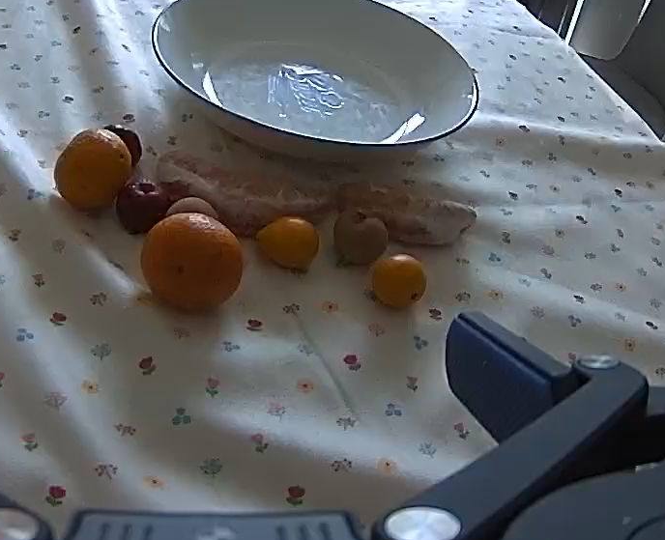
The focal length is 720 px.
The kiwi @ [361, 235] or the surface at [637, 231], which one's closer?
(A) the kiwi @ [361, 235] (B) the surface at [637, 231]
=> A
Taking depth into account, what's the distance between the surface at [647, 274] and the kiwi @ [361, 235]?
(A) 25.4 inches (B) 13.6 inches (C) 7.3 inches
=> C
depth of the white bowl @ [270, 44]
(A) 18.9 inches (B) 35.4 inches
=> A
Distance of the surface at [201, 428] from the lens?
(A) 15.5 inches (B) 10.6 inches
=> B
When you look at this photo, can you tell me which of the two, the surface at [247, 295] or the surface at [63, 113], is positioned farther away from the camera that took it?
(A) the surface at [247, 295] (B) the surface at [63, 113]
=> B
